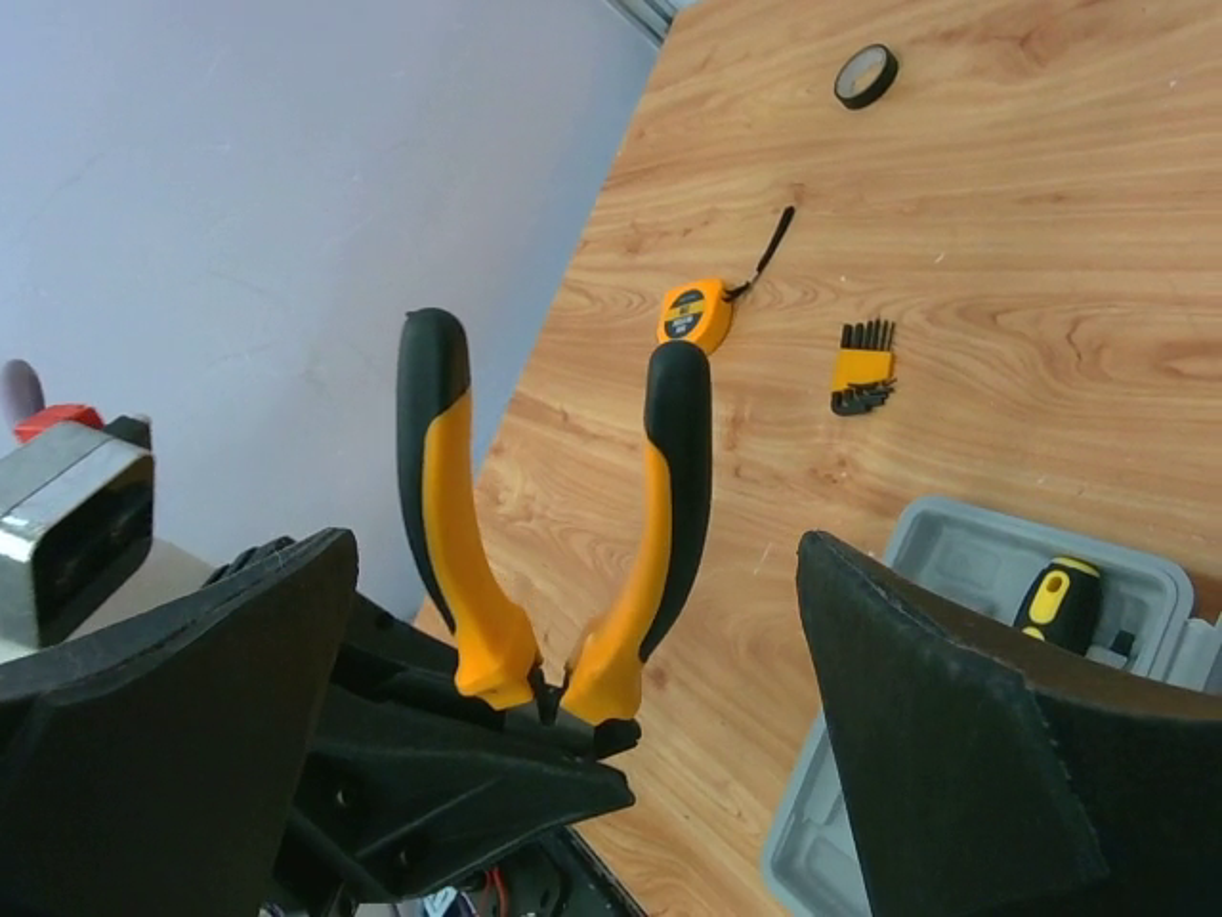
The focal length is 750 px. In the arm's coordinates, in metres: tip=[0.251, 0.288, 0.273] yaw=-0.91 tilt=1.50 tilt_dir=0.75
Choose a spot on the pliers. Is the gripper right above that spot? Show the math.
Pliers: pixel (673, 480)
Going straight down, the gripper lands at: (649, 581)
Gap right in the image ≈ 0.021 m
Gap up in the image ≈ 0.010 m
Image right, in the arm's axes = (cos(yaw), sin(yaw)) = (cos(-0.91), sin(-0.91)) = (0.614, -0.790)
Image up, in the arm's axes = (-sin(yaw), cos(yaw)) = (0.790, 0.614)
Move = gap right × image right + gap up × image up = 0.021 × (0.614, -0.790) + 0.010 × (0.790, 0.614) = (0.021, -0.010) m
Goal = tip + move = (0.251, 0.288) + (0.021, -0.010) = (0.272, 0.278) m
Distance to move = √(0.021² + (-0.010)²) = 0.023 m
Lined up (within 0.02 m)? 0.023 ≥ 0.02, so no
